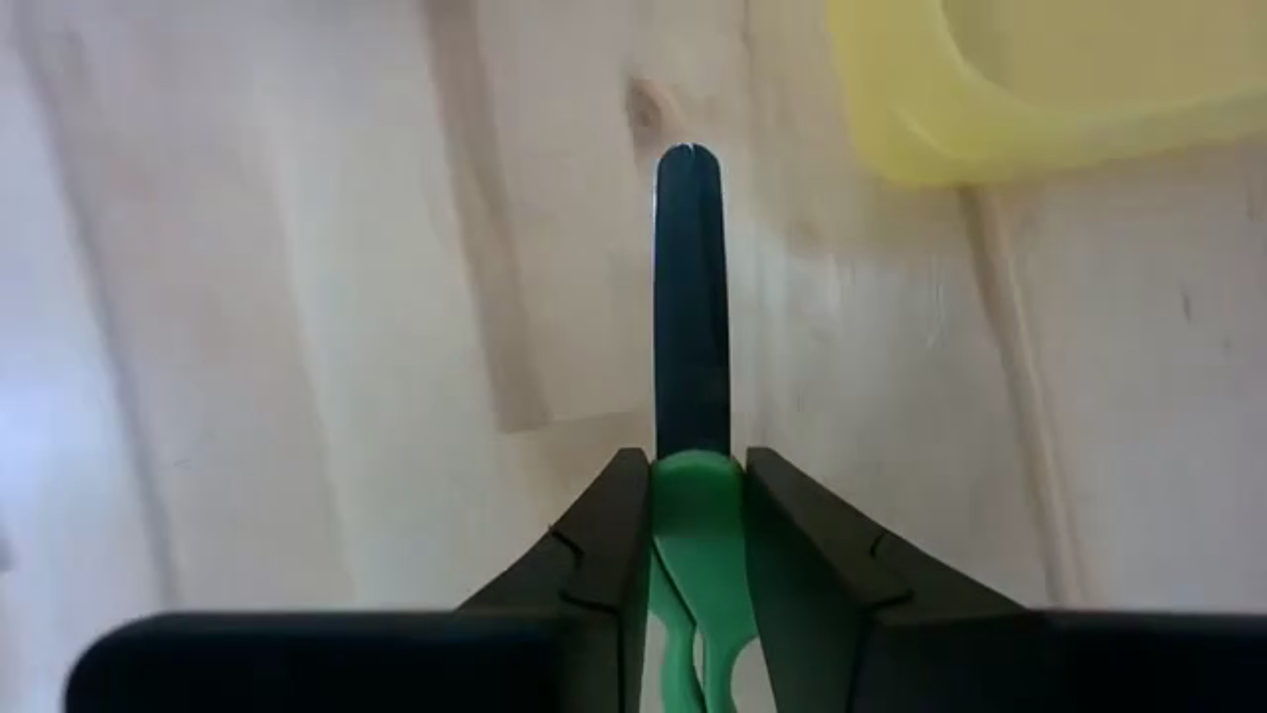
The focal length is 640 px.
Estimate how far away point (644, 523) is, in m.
0.079
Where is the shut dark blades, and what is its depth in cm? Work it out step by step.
Pixel: (691, 280)
Edges: (691, 145), (691, 448)
Size in pixels = 448 - 145 = 303 px
Real size ≈ 4.6 cm
Depth = focal length * real size / size in pixels = 640 * 4.6 / 303 = 9.7 cm
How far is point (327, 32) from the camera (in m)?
0.155
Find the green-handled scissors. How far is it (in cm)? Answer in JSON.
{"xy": [691, 357], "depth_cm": 9.6}
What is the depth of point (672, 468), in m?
0.097
